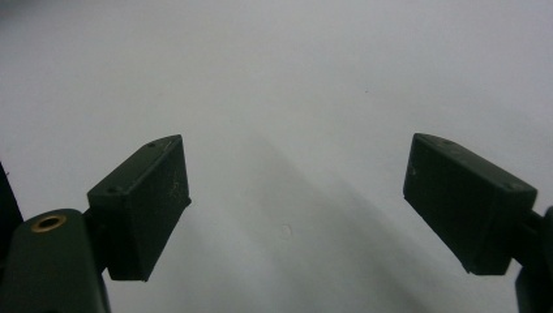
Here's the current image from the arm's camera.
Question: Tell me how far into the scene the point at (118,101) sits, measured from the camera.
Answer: The z-distance from the camera to the point at (118,101) is 0.191 meters.

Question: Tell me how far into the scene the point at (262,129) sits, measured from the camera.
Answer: The z-distance from the camera to the point at (262,129) is 0.160 meters.

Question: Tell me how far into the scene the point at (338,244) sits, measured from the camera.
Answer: The z-distance from the camera to the point at (338,244) is 0.124 meters.

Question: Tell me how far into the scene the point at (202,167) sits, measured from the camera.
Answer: The z-distance from the camera to the point at (202,167) is 0.155 meters.

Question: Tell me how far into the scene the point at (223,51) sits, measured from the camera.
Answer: The z-distance from the camera to the point at (223,51) is 0.197 meters.

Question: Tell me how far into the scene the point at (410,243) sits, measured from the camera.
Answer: The z-distance from the camera to the point at (410,243) is 0.120 meters.

